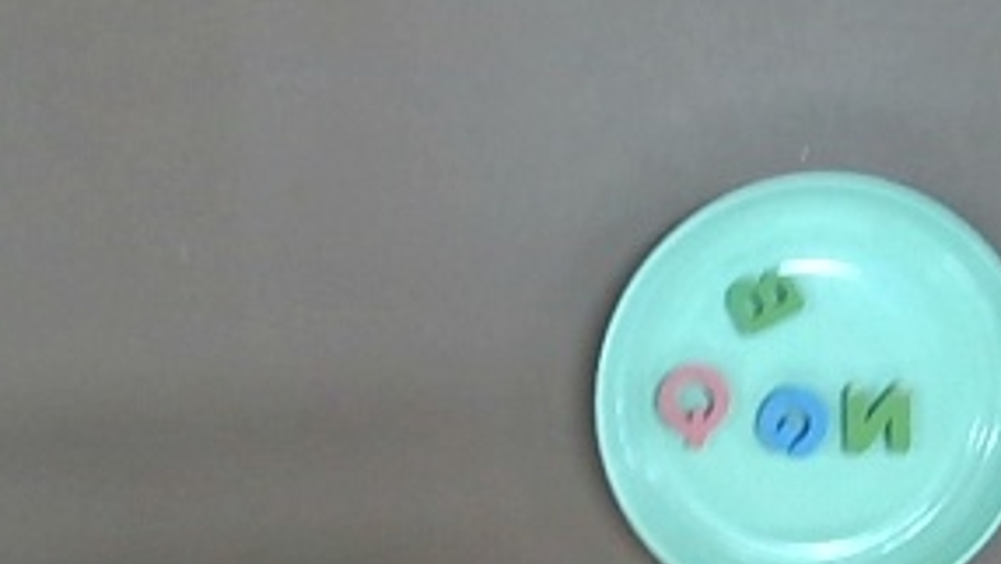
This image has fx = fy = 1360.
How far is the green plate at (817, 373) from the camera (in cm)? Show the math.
True span ≈ 20.0 cm
Opposite edges: (658, 557), (978, 238)
Span in pixels = √((978 - 658)² + (557 - 238)²) = 452 px
Depth = focal length × true span / span in pixels = 1360 × 20.0 / 452 = 60.2 cm
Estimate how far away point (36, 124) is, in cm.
60.4
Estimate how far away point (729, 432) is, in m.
0.61
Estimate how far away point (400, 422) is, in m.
0.62
